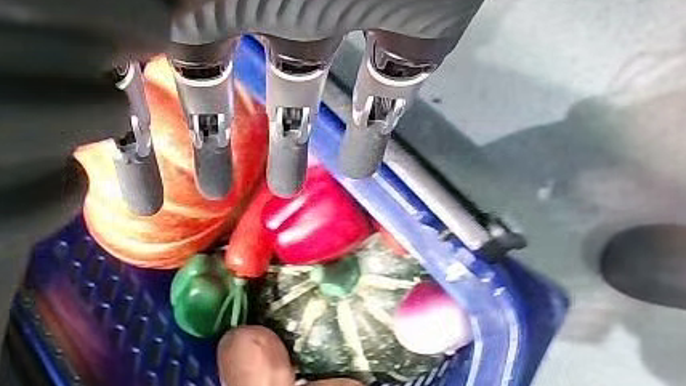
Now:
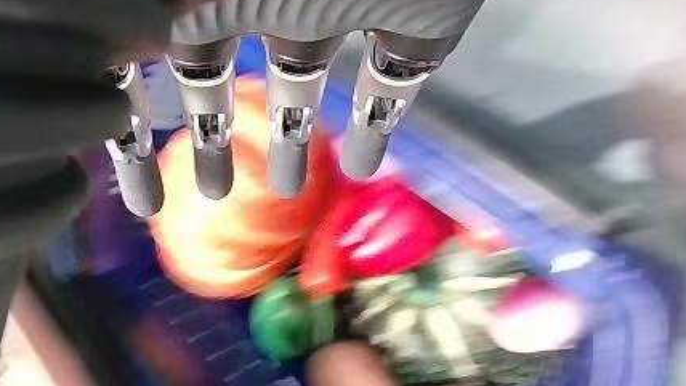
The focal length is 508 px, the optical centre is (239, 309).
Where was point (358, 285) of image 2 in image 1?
[279, 271]
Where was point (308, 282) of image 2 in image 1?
[230, 262]
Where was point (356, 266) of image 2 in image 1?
[279, 251]
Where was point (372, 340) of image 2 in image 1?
[282, 326]
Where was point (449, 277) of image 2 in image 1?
[362, 273]
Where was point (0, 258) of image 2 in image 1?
on the gripper
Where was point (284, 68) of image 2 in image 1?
on the gripper
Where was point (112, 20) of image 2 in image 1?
on the gripper
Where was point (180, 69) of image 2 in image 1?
on the gripper
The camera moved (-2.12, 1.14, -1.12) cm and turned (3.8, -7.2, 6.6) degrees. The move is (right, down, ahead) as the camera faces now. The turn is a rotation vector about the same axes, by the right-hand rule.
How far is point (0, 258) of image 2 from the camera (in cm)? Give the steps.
Same point in image 1: it moves with the camera, so can't triangulate
Depth by eye ≈ 5.8 cm
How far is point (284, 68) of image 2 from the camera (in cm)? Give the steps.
Same point in image 1: it moves with the camera, so can't triangulate
Depth by eye ≈ 14.0 cm
